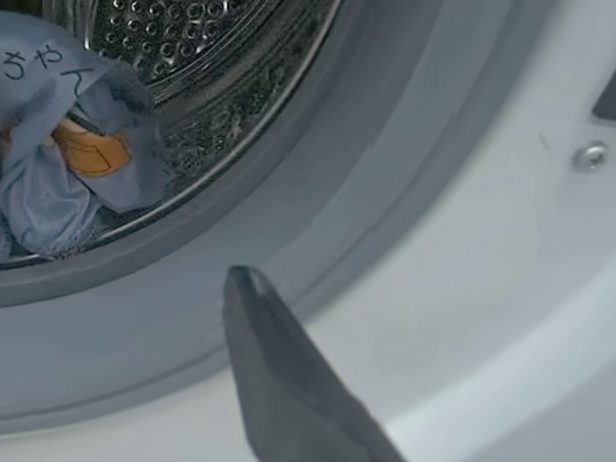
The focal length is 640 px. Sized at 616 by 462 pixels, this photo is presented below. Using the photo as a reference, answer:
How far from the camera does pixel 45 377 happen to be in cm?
20.3

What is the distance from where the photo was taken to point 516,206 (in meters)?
0.194

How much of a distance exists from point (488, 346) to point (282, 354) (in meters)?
0.152

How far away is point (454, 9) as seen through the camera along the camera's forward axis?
14.9 centimetres

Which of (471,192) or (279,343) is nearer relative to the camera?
(279,343)

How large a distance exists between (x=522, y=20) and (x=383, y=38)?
0.099ft

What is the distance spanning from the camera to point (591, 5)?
0.161 metres

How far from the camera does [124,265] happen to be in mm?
232

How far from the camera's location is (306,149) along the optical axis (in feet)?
0.630

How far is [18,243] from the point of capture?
0.801ft

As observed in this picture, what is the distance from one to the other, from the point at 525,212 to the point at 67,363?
0.478 ft

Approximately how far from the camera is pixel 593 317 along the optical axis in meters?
0.216

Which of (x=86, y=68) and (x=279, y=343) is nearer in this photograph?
(x=279, y=343)

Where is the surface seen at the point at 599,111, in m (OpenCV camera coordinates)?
(0.069, -0.030, 0.179)

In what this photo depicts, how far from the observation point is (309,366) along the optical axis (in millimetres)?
85

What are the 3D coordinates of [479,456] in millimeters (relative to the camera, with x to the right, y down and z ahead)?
(56, 76, 240)

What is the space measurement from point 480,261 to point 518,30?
0.072 metres

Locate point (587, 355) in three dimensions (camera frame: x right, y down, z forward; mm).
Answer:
(81, 37, 220)

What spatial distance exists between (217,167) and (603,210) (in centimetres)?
11.6

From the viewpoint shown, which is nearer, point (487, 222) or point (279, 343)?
point (279, 343)
